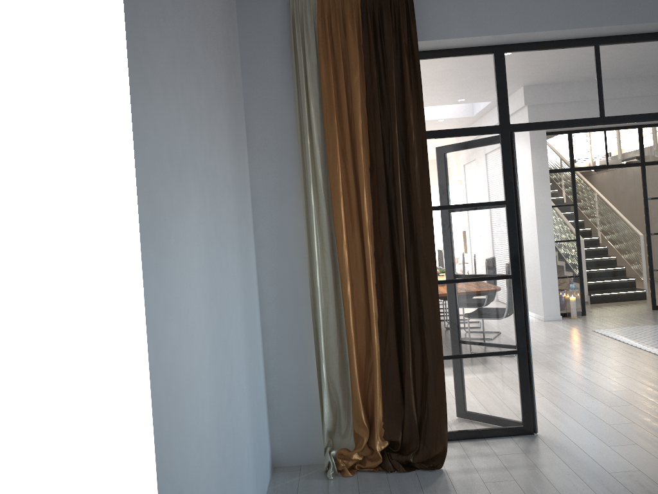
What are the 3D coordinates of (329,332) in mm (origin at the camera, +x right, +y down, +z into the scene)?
(6, 646, 3654)

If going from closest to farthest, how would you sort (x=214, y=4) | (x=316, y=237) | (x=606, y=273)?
(x=214, y=4) → (x=316, y=237) → (x=606, y=273)

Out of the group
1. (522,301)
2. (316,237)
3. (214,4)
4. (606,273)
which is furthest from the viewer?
(606,273)

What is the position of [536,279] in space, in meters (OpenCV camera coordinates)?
(3.02, 0.69, 8.31)

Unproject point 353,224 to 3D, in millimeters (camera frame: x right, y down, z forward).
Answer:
(158, -51, 3648)

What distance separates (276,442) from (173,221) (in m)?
2.37

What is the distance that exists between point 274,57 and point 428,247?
1585 millimetres

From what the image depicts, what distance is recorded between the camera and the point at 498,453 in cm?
367

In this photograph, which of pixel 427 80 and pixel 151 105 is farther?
pixel 427 80

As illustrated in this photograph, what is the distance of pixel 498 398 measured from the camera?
12.9 feet

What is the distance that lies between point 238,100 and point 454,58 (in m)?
1.55

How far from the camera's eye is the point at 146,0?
5.66ft

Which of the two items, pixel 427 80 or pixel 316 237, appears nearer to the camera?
pixel 316 237

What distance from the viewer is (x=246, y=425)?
2.88m

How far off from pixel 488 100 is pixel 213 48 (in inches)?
79.9

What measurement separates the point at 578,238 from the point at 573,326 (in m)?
1.42

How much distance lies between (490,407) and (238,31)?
3060 millimetres

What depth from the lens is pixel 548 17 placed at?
12.2ft

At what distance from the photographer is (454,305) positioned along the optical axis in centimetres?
395

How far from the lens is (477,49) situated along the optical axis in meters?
3.94

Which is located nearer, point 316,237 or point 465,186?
point 316,237

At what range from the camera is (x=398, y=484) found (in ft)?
11.0

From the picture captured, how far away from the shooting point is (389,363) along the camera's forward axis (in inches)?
142
